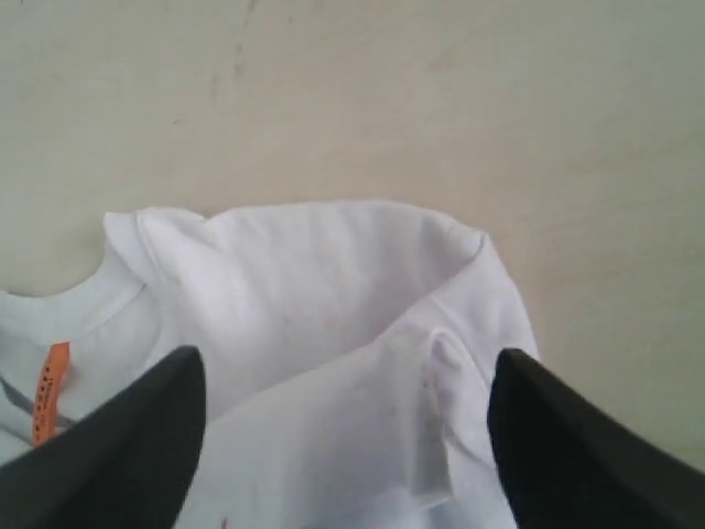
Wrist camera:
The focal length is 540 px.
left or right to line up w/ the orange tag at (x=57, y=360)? Left
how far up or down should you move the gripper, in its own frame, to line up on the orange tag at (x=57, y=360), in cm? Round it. Down by 8 centimeters
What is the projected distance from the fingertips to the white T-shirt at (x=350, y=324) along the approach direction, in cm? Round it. 6 centimeters
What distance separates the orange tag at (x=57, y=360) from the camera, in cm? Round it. 28 centimeters
